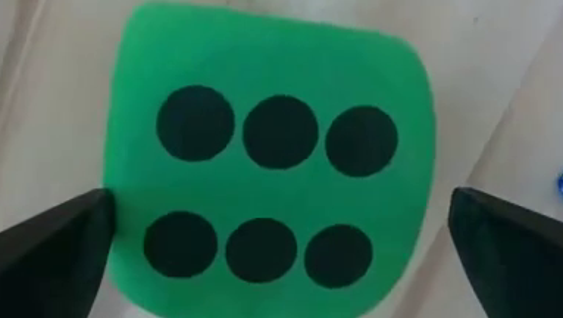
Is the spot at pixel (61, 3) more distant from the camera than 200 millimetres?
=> No
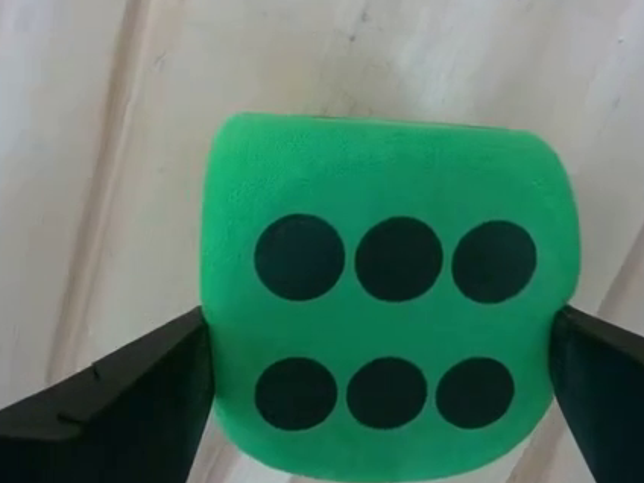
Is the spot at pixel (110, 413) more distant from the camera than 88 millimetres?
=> No
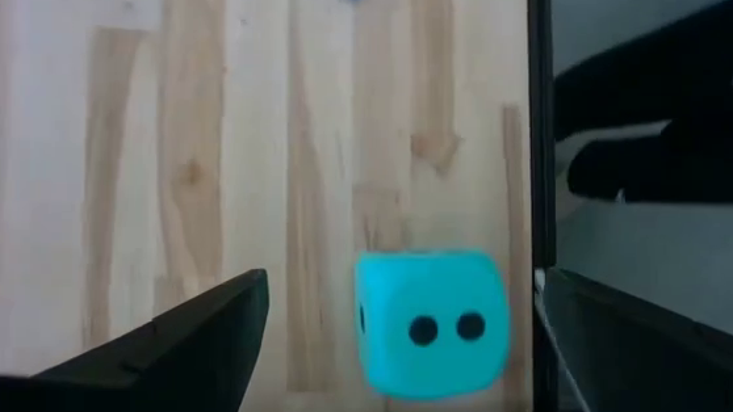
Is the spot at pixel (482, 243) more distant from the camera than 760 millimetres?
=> No
